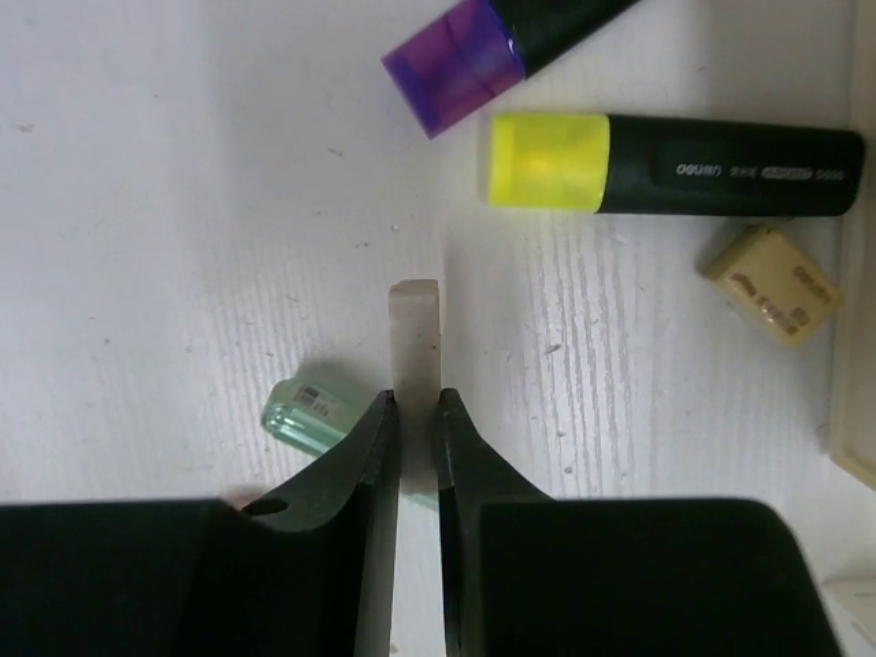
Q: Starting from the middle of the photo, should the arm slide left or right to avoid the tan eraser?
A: left
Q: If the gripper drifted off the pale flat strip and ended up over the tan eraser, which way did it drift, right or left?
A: right
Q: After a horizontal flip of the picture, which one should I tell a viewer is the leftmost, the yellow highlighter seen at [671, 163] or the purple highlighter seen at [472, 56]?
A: the yellow highlighter
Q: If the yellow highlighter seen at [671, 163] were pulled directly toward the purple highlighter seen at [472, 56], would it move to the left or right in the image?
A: left
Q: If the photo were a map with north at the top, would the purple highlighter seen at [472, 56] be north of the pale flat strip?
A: yes
